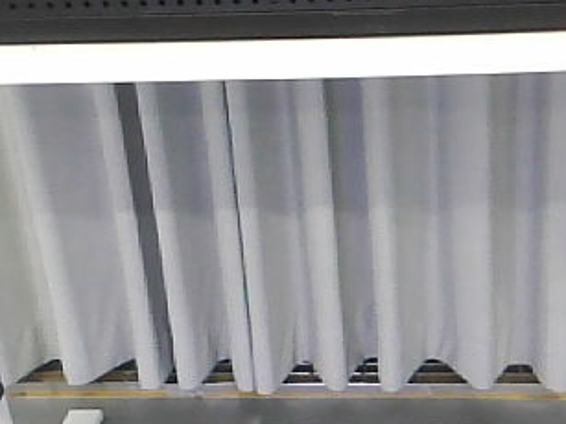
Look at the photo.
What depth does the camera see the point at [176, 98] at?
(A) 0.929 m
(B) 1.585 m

(B)

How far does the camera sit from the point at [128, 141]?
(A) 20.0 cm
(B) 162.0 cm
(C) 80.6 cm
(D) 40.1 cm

(B)

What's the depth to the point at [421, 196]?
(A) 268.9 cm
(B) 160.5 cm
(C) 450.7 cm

(B)

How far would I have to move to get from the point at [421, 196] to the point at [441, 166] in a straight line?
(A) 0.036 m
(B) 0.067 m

(B)

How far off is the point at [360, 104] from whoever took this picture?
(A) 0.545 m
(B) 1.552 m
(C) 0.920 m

(B)

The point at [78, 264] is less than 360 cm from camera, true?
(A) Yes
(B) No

(A)

